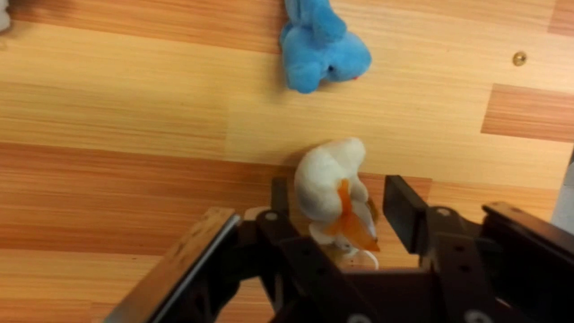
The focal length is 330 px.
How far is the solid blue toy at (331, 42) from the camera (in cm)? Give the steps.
True size ≈ 3.8 cm
Edges: (281, 48), (360, 39)
Size in pixels = √((360 − 281)² + (48 − 39)²) = 80 px
Depth = focal length × true size ÷ size in pixels = 330 × 3.8 ÷ 80 = 15.7 cm
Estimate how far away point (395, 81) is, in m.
0.196
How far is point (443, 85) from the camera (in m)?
0.200
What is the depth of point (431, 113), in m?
0.204
